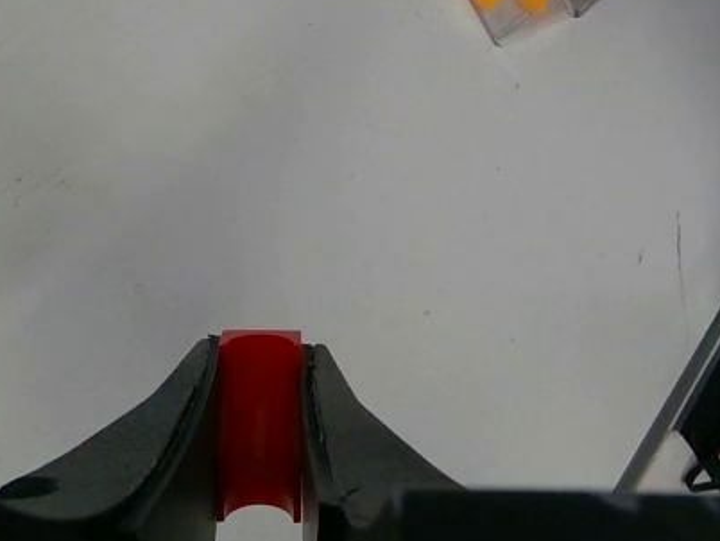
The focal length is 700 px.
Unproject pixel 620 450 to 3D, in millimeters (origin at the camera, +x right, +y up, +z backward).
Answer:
(176, -123, -493)

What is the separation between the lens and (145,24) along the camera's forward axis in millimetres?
328

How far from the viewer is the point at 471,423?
0.424 meters

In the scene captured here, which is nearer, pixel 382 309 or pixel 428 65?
pixel 382 309

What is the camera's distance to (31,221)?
0.294 meters

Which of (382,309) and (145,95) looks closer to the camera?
(145,95)

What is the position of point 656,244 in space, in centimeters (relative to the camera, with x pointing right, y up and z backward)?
(21.3, 1.9, -52.7)

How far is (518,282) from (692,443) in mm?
195

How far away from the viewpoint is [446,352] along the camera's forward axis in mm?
416

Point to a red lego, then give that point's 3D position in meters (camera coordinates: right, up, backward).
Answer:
(262, 429), at (-0.013, -0.022, -0.095)

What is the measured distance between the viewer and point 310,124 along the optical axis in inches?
14.76

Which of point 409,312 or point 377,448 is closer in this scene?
point 377,448

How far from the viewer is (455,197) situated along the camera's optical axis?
1.401 ft

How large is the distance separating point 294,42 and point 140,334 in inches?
6.86

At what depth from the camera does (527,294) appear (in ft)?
1.489

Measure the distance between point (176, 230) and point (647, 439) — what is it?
0.366 m

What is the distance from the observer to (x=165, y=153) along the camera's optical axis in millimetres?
330

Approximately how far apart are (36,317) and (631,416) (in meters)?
0.396
